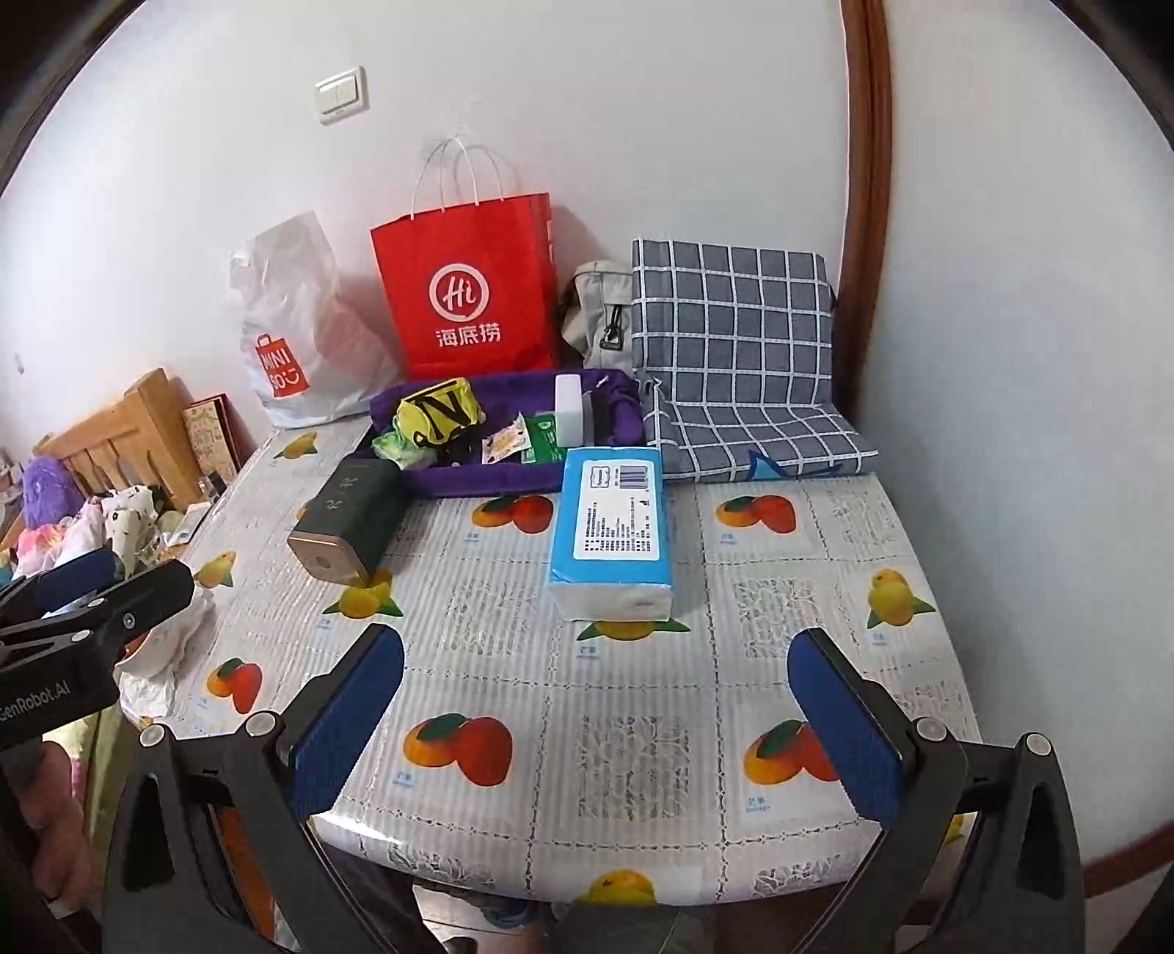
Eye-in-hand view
Query: To be at the blue tissue pack, must the yellow pouch go farther from the camera or closer to it?
Result: closer
Query: Is the blue tissue pack wider than what fits between fingers that open to 20 cm?
Result: no
